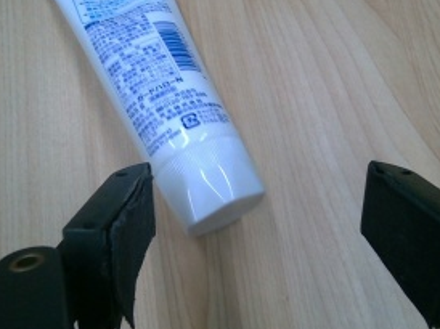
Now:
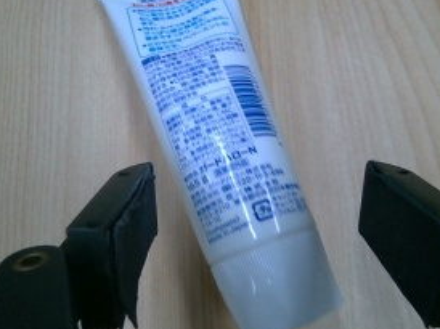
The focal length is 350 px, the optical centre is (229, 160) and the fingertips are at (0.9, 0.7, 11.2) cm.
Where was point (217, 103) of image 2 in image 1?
[148, 49]
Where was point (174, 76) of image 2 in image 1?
[112, 34]
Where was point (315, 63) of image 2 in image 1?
[237, 24]
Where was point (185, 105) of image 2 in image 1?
[122, 53]
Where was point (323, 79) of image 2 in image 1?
[245, 36]
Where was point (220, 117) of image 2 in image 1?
[152, 59]
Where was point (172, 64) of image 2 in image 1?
[110, 26]
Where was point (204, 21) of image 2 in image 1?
out of view
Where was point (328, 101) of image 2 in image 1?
[250, 53]
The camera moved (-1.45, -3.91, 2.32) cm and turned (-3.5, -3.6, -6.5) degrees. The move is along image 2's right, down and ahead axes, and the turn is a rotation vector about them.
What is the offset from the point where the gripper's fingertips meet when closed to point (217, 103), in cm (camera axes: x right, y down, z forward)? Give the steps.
Match in image 1: (148, 49)
Lens distortion: small
Corrected for the turn = (148, 49) rotated by (3.5, 3.6, 6.5) degrees = (184, 19)
Parallax in y = 19 - 103 = -84 px
Pixels from centre = 19 - 160 = -141 px
Depth = (focal length * move down - pixels from centre * move ahead) / parallax = (350 * (-3.91) - (-141) * 2.32) / (-84) = (-1368.5 - (-327.12)) / (-84) = -1041.38 / (-84) = 12.4 cm
Right of the camera = (x - centre x) * depth / focal length = (217 - 229) * 12.4 / 350 = -0.4 cm
Down from the camera = (y - centre y) * depth / focal length = (103 - 160) * 12.4 / 350 = -2.0 cm
Offset = (right, down, depth) - fingertips = (-0.4, -2.0, 12.4) - (0.9, 0.7, 11.2) = (-1.3, -2.7, 1.2) cm
Between the fingers? no
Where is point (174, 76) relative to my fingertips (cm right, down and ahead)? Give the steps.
Match in image 1: (112, 34)
Lens distortion: small
Corrected for the turn = (112, 34) rotated by (3.5, 3.6, 6.5) degrees = (150, 0)
Parallax in y = 0 - 76 = -76 px
Pixels from centre = 0 - 160 = -160 px
Depth = (focal length * move down - pixels from centre * move ahead) / parallax = (350 * (-3.91) - (-160) * 2.32) / (-76) = (-1368.5 - (-371.2)) / (-76) = -997.3 / (-76) = 13.1 cm
Right of the camera = (x - centre x) * depth / focal length = (174 - 229) * 13.1 / 350 = -2.1 cm
Down from the camera = (y - centre y) * depth / focal length = (76 - 160) * 13.1 / 350 = -3.1 cm
Offset = (right, down, depth) - fingertips = (-2.1, -3.1, 13.1) - (0.9, 0.7, 11.2) = (-3.0, -3.8, 1.9) cm
Between the fingers? no
